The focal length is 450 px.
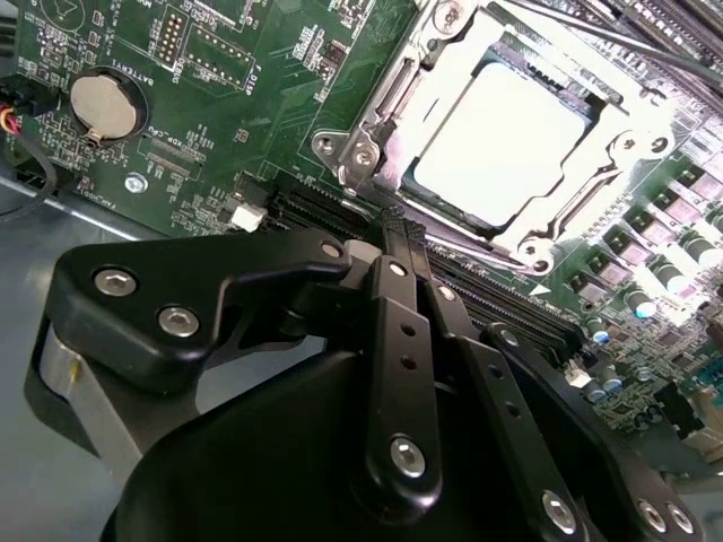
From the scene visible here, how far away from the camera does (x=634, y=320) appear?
0.188 m

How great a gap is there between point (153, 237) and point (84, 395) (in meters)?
0.112

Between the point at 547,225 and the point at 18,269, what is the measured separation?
0.173m

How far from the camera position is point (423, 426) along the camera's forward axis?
0.069m

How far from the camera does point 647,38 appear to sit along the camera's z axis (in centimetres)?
12.6

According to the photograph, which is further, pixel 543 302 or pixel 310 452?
pixel 543 302

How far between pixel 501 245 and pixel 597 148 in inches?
1.72

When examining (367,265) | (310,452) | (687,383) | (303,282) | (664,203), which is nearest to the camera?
(310,452)

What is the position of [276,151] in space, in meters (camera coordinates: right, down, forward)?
(-0.028, -0.039, 0.151)

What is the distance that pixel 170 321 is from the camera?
71 mm

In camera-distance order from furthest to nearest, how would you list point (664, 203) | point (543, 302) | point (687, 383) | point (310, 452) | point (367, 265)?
point (687, 383) → point (543, 302) → point (664, 203) → point (367, 265) → point (310, 452)

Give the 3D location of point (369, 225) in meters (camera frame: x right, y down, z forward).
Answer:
(0.004, -0.016, 0.161)

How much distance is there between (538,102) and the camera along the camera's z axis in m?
0.131

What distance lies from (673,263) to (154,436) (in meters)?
0.185

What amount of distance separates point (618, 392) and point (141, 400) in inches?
8.60

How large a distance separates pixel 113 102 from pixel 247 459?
125mm

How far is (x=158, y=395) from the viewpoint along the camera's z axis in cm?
7.0

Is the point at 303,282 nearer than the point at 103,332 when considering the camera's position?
No

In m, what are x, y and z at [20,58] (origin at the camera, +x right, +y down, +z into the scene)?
(-0.105, -0.065, 0.137)

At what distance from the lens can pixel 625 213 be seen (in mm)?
160

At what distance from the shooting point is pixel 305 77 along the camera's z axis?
5.40 inches

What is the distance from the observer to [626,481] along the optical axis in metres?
0.081
